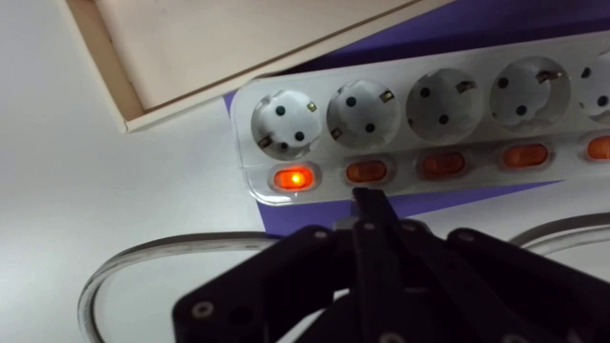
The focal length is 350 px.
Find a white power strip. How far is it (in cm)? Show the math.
Position in the image: (367, 114)
Edges: (418, 57), (436, 190)
Size in pixels = √((436 - 418)² + (190 - 57)²) = 134 px
Actual size ≈ 7.2 cm
Distance = focal length × actual size / size in pixels = 350 × 7.2 / 134 = 18.8 cm
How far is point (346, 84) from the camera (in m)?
0.184
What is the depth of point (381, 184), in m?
0.196
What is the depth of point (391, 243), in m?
0.122
